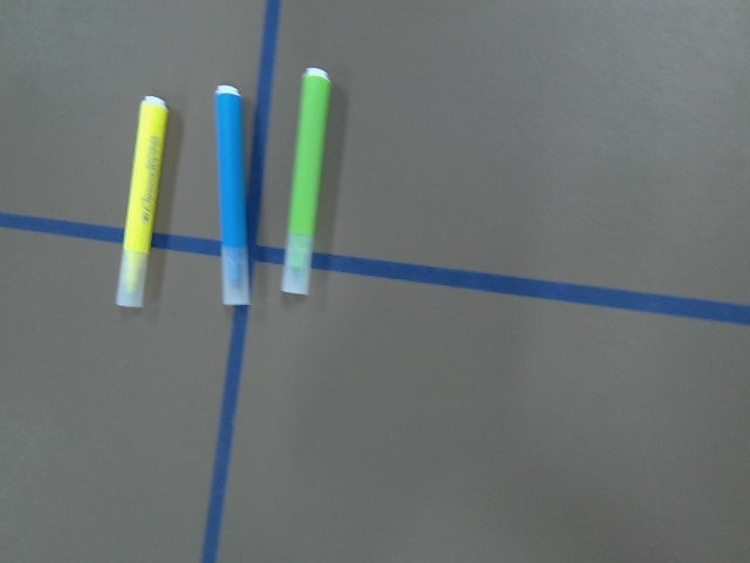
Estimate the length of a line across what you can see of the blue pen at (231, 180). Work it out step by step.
Physical size ≈ 13.4 cm
Opposite edges: (228, 85), (237, 304)
Size in the image = √((237 − 228)² + (304 − 85)²) = 219 px
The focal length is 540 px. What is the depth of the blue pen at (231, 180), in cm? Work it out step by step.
Depth = focal length × physical size / size in the image = 540 × 13.4 / 219 = 33.0 cm
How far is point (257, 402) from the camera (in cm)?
33.3
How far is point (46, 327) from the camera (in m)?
0.37
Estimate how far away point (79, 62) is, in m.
0.37
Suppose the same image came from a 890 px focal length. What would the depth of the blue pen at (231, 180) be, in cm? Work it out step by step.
Depth = focal length × physical size / size in the image = 890 × 13.4 / 219 = 54.5 cm
